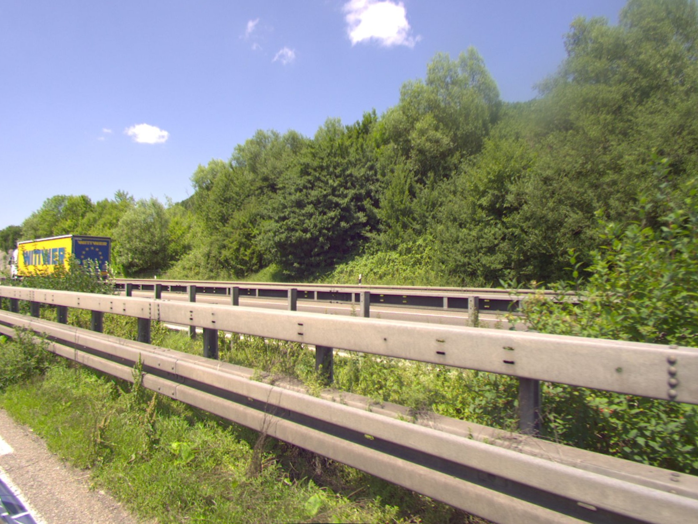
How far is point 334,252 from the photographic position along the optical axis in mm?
33464

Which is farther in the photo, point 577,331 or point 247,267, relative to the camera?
point 247,267

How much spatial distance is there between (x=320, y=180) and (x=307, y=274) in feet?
22.9

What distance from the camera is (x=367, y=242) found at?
3129cm

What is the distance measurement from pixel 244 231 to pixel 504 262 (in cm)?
2290

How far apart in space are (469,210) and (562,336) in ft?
55.3

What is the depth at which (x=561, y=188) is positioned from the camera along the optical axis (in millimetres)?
20993

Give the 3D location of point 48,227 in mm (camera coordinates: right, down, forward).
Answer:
(-50049, -5542, 70165)

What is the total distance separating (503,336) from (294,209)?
2291cm

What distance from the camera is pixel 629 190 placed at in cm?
2013

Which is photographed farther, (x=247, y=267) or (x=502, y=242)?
(x=247, y=267)

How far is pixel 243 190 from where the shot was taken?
145ft

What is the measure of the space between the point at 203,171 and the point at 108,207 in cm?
2455

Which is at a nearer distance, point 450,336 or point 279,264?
point 450,336

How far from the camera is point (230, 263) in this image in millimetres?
38227

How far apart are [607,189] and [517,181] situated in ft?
13.2

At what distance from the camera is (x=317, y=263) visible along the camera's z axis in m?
31.5

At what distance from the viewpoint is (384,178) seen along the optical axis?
3026 cm

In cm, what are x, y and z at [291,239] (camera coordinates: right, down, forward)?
(-416, -152, 3117)

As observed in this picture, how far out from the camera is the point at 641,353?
7936mm

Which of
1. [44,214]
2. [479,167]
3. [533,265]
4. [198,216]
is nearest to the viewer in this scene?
[533,265]

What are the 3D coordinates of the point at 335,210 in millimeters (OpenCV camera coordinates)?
(-1010, -3559, 31095)

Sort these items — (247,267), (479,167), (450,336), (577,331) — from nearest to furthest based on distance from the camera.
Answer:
(577,331), (450,336), (479,167), (247,267)
